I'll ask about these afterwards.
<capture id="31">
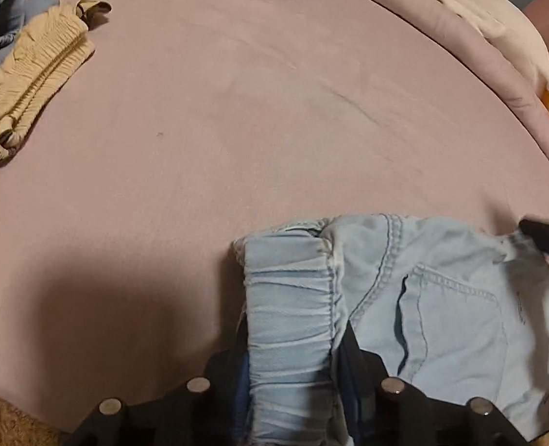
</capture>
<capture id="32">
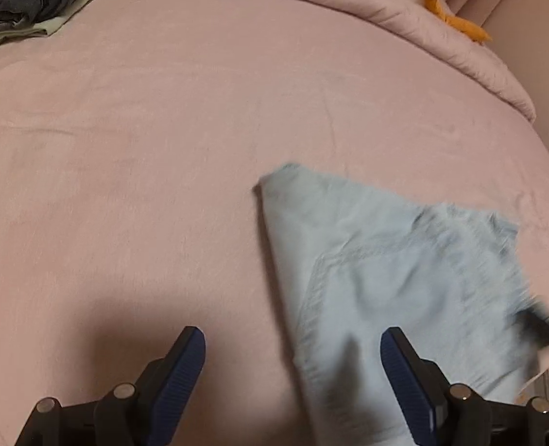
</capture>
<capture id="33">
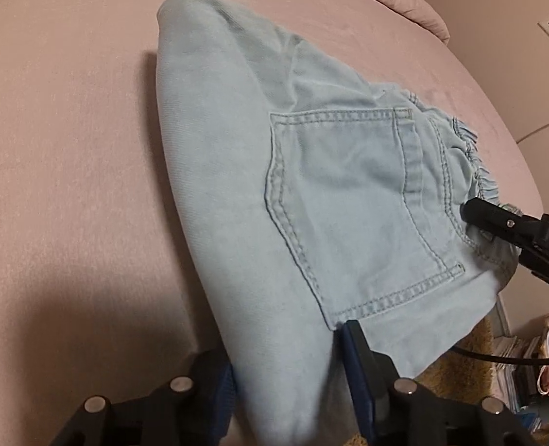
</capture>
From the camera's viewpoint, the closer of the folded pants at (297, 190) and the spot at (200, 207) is the spot at (200, 207).
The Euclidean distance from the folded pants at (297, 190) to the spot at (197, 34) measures 85 mm.
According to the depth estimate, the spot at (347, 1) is 437 mm from the camera.
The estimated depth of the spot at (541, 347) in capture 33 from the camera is 605 mm.
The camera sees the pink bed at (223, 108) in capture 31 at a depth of 172 mm.
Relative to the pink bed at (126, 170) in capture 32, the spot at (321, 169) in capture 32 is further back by 53 mm.
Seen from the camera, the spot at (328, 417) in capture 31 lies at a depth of 83 mm.
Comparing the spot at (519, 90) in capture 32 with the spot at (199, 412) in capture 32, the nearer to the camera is the spot at (199, 412) in capture 32.
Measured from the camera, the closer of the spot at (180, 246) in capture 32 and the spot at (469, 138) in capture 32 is the spot at (180, 246) in capture 32.
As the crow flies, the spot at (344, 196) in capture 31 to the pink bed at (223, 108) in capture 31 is 92 mm.
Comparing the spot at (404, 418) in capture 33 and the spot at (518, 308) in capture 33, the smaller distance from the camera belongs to the spot at (404, 418) in capture 33.
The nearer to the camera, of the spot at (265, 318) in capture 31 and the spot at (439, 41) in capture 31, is the spot at (265, 318) in capture 31.
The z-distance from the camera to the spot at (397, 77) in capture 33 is 325 mm.
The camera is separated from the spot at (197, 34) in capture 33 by 111 mm.
